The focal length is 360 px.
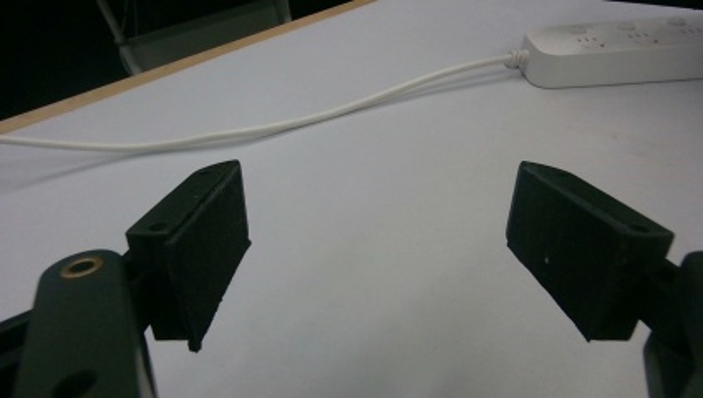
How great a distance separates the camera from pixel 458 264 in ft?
0.637

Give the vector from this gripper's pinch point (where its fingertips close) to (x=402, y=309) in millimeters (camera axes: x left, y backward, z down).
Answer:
(-15, -66, 52)

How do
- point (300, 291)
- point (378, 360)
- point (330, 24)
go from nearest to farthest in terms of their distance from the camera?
point (378, 360) → point (300, 291) → point (330, 24)

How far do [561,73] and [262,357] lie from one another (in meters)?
0.323

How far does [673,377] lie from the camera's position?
0.063 meters

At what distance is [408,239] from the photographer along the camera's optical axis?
21.0cm

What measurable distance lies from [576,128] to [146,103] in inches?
16.13

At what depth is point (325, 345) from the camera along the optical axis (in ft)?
0.549

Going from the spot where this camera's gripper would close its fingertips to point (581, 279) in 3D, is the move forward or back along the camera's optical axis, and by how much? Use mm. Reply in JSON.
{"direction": "back", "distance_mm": 32}

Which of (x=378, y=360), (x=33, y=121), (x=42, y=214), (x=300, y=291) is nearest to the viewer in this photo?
(x=378, y=360)

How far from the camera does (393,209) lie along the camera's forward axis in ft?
0.752

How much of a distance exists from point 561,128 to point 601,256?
0.240 meters

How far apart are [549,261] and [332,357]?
4.29 inches

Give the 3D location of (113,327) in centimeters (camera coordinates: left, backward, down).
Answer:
(3.6, -5.4, 1.9)

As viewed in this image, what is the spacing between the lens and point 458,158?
262mm

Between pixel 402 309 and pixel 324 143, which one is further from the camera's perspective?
pixel 324 143

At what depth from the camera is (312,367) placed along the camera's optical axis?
6.32 inches

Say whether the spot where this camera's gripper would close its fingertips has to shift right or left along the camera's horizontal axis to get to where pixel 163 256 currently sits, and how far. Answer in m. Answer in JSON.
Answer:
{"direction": "left", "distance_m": 0.046}

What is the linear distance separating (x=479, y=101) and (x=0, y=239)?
0.378m

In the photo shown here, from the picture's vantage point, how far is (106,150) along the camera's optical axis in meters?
0.302

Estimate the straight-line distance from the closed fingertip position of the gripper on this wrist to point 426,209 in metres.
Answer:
0.121

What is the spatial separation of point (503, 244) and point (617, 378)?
77mm

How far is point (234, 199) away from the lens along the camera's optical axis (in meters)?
0.098

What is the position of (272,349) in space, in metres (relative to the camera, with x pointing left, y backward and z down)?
(0.037, -0.168, 0.070)

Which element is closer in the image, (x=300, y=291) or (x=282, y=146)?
(x=300, y=291)

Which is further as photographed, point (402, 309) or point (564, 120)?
point (564, 120)

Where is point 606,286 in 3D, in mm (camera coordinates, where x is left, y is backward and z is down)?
(-52, -73, 18)
